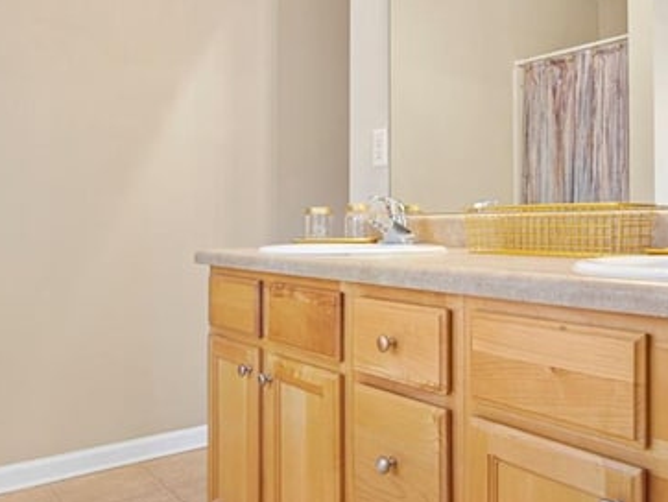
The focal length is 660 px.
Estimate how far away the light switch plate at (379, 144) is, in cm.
223.2
